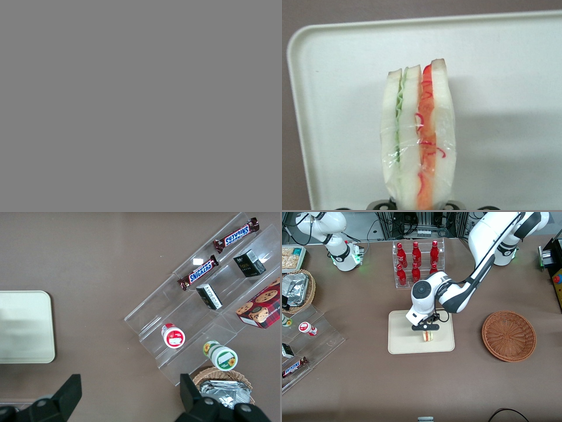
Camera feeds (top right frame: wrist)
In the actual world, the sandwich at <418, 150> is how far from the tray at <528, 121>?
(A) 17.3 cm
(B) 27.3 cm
(A) 17.3 cm
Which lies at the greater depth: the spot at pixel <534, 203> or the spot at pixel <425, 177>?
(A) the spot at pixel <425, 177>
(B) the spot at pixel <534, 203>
(B) the spot at pixel <534, 203>
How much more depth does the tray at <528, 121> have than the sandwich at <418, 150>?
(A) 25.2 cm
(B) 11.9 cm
(B) 11.9 cm
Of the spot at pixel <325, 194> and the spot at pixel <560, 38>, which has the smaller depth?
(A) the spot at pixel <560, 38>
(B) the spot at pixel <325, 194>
(A) the spot at pixel <560, 38>
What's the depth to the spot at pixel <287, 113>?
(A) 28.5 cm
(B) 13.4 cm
(A) 28.5 cm
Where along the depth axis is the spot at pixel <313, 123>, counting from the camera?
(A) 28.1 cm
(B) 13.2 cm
(A) 28.1 cm
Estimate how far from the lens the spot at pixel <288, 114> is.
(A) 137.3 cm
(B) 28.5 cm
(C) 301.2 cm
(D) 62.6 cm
(B) 28.5 cm
